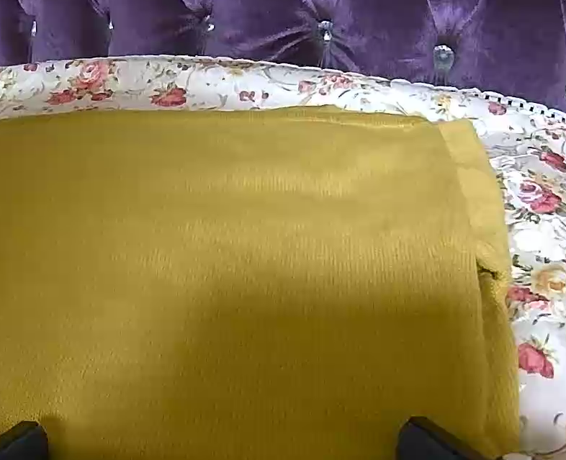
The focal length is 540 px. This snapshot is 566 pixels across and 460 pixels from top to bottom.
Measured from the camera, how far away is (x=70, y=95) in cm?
37.9

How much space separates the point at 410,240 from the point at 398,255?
1.1 cm

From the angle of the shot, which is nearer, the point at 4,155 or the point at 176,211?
the point at 176,211

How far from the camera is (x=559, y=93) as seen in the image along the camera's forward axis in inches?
13.20

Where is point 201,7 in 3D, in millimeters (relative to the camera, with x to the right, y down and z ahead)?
(-61, -181, 404)

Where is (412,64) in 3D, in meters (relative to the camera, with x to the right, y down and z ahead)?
(0.094, -0.119, 0.364)

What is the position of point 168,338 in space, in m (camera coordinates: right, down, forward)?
(-0.036, 0.034, 0.162)

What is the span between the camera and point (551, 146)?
301 mm

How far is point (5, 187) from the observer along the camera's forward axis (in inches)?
9.51

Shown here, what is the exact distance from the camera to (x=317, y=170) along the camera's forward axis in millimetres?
251

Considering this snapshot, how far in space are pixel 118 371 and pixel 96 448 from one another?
0.028m

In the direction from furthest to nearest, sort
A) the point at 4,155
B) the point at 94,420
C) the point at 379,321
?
the point at 4,155
the point at 379,321
the point at 94,420

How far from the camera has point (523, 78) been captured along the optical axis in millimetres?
340

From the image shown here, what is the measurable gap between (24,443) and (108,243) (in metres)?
0.108

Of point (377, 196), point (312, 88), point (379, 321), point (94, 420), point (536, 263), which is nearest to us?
point (94, 420)

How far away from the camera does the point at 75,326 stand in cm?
16.6

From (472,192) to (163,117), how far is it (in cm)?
17.8

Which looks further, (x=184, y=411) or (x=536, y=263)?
(x=536, y=263)

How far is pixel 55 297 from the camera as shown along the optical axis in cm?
17.8

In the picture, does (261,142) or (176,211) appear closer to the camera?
(176,211)

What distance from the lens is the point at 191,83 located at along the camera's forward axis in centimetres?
37.3

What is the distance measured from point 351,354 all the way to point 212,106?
0.248 m

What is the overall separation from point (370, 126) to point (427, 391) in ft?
0.599
